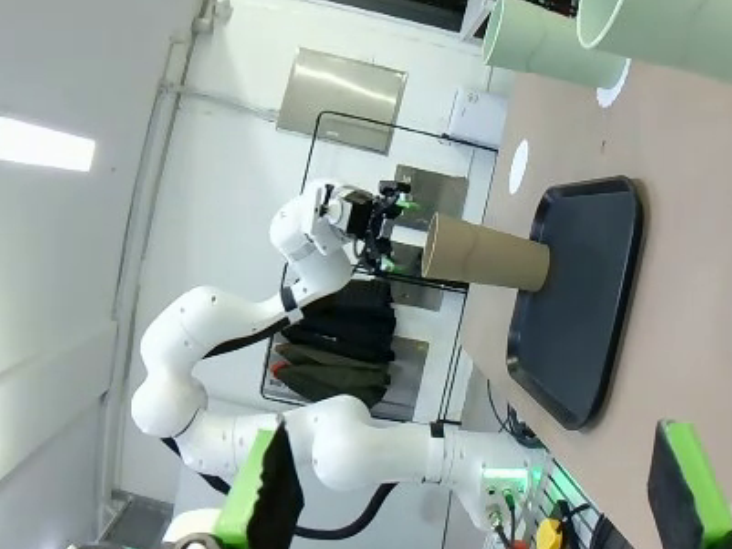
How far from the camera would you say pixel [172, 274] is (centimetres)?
457 cm.
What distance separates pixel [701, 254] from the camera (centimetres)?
47 cm.
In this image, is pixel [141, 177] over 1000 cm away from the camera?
No.
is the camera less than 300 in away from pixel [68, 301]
Yes.
